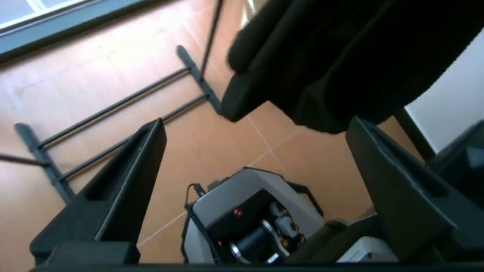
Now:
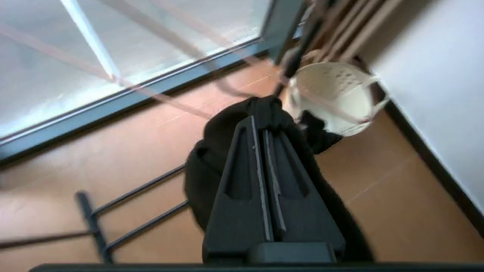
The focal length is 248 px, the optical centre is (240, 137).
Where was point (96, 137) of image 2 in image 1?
[32, 64]
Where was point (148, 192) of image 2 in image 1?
[101, 122]
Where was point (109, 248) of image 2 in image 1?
[62, 178]
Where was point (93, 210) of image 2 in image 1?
[38, 142]
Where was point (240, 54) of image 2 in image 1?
out of view
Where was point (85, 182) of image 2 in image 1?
[25, 114]
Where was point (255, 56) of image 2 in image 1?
out of view
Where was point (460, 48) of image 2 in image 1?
out of view
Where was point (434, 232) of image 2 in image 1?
hidden
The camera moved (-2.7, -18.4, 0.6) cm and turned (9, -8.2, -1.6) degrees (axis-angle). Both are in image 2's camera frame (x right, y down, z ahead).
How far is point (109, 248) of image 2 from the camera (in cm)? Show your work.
In image 1: (62, 178)
Lens distortion: small
Corrected for the turn = (62, 178) rotated by (-9, 8.2, 1.6) degrees = (104, 210)
Shift in y = 210 − 248 = -38 px
Pixels from centre = 210 − 137 = 73 px
Depth = (focal length × move down − pixels from centre × move ahead) / shift = (248 × (-18.4) − 73 × 0.6) / (-38) = (-4563.2 − 43.8) / (-38) = -4607 / (-38) = 121.2 cm
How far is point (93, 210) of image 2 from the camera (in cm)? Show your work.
In image 1: (38, 142)
Lens distortion: small
Corrected for the turn = (38, 142) rotated by (-9, 8.2, 1.6) degrees = (89, 174)
Shift in y = 174 − 210 = -36 px
Pixels from centre = 174 − 137 = 37 px
Depth = (focal length × move down − pixels from centre × move ahead) / shift = (248 × (-18.4) − 37 × 0.6) / (-36) = (-4563.2 − 22.2) / (-36) = -4585.4 / (-36) = 127.4 cm
